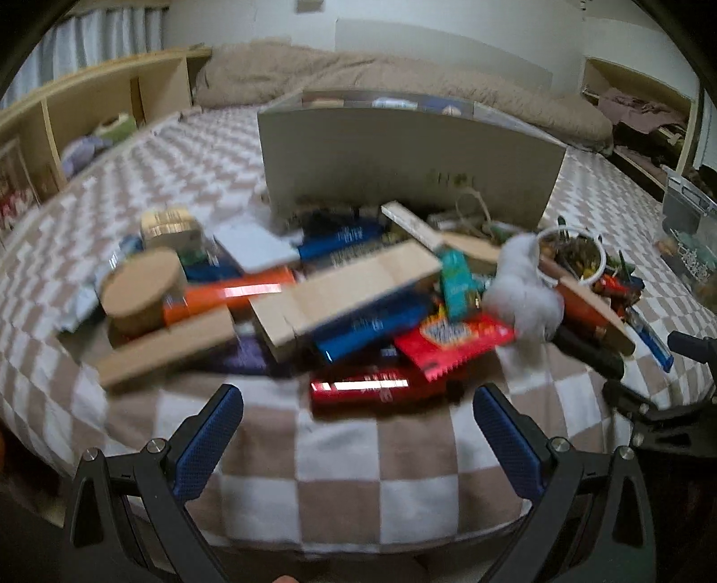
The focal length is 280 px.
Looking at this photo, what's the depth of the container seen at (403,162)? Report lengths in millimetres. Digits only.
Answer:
214
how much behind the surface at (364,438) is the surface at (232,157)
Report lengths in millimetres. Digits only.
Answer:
271
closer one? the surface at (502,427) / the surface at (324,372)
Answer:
surface at (502,427)
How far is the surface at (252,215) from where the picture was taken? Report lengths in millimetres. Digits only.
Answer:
255
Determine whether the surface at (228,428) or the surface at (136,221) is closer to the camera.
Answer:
surface at (228,428)
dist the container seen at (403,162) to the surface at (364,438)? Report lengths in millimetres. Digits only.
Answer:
214
